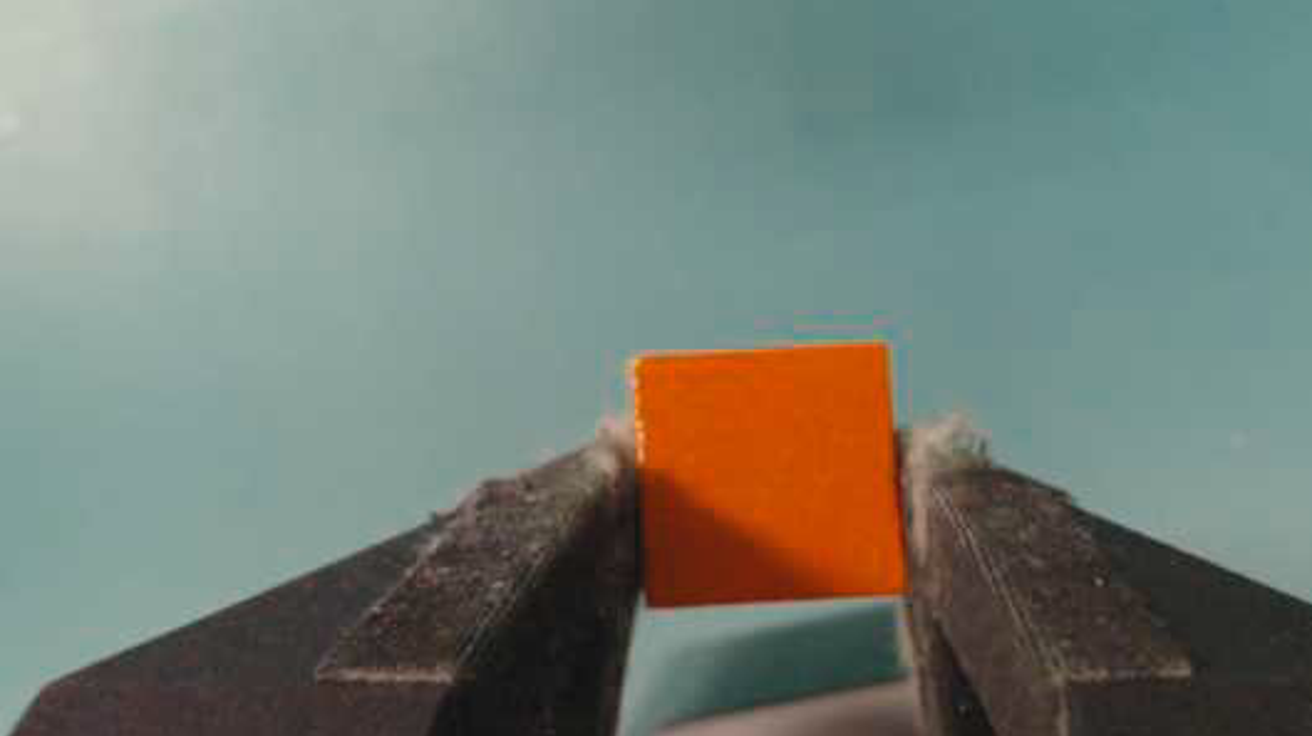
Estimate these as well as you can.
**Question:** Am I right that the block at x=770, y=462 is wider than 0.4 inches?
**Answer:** yes

